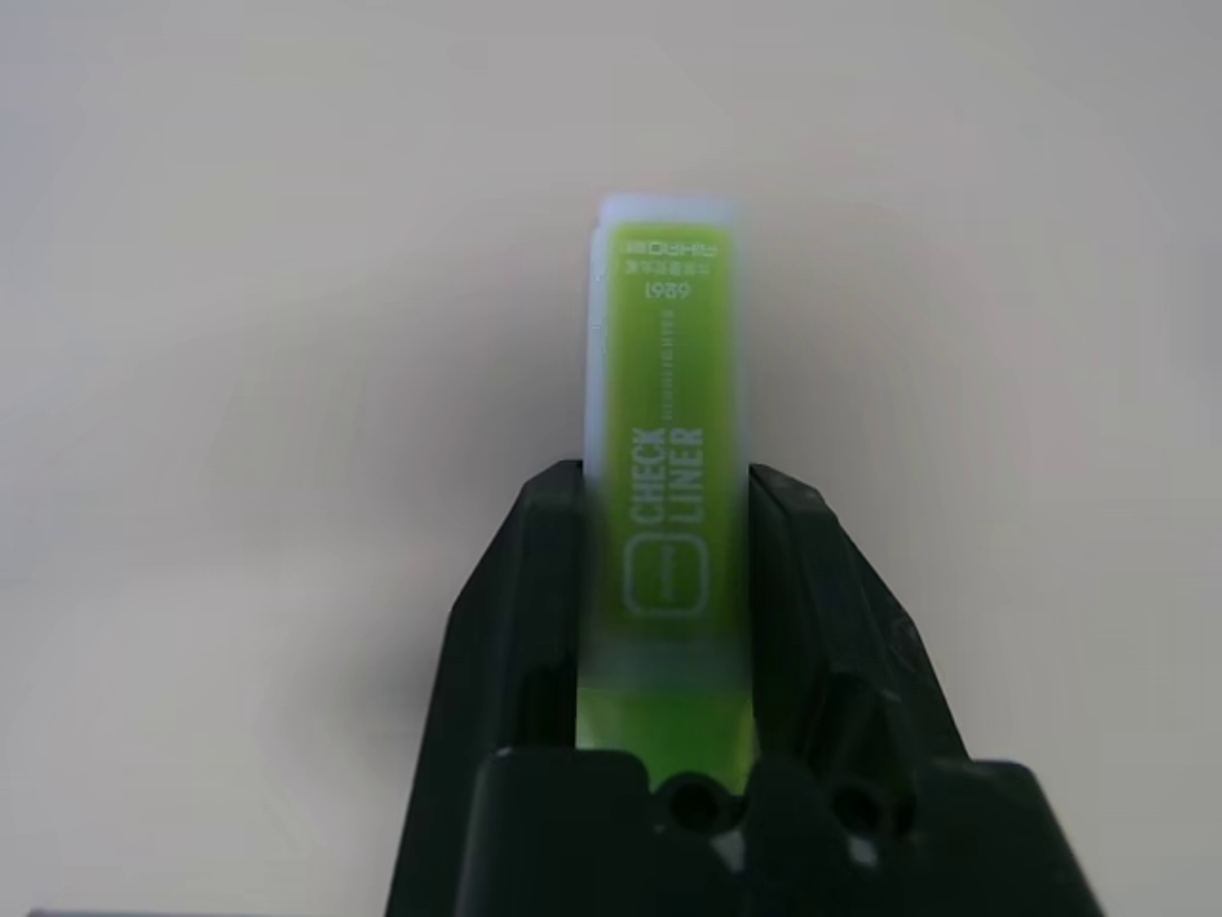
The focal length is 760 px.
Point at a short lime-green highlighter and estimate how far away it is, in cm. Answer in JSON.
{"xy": [663, 516], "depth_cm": 10.1}
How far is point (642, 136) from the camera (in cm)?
13.3
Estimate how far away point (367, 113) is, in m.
0.138
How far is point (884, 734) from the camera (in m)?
0.070
